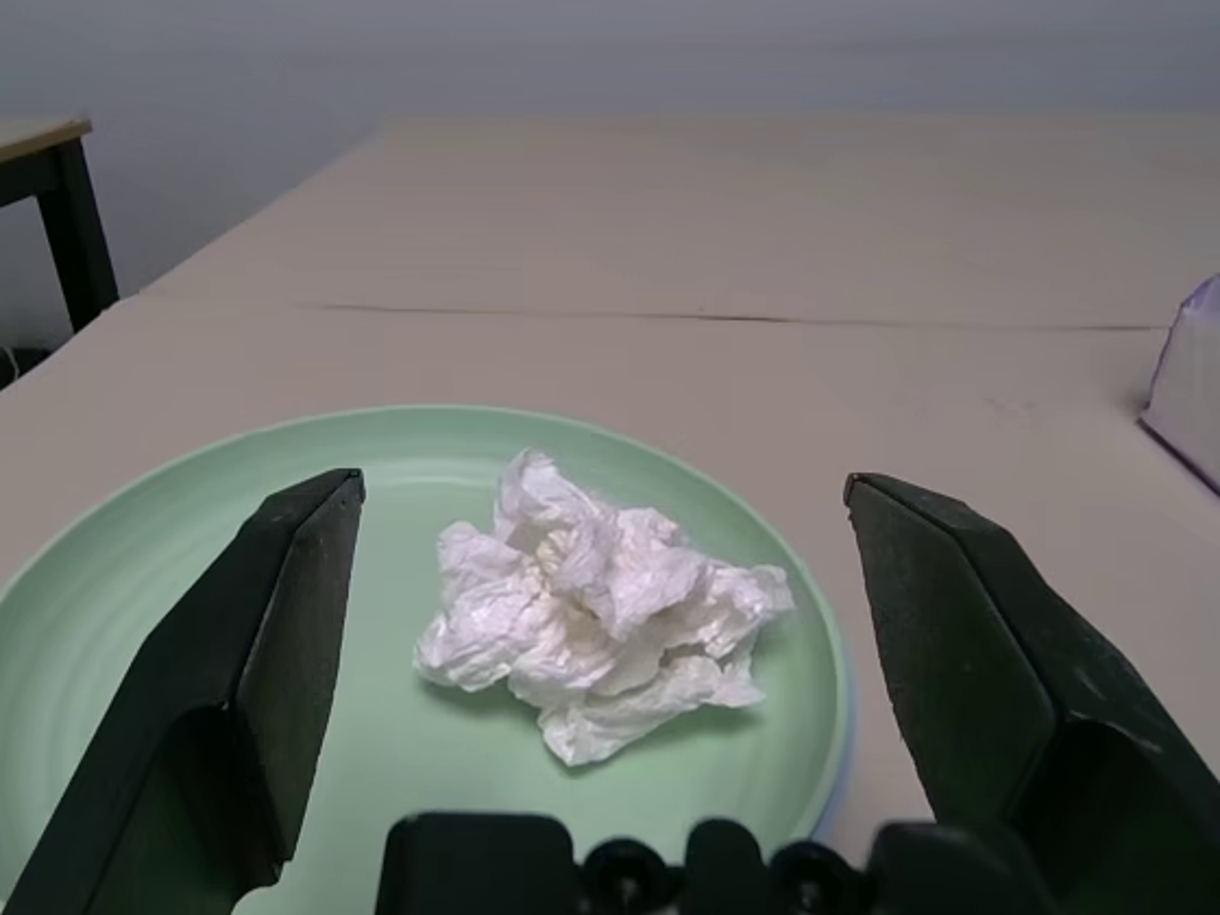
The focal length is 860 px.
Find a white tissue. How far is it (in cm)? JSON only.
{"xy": [613, 626], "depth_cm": 17.3}
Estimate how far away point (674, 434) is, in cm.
32.6
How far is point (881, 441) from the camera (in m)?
0.318
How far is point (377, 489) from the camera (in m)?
0.272
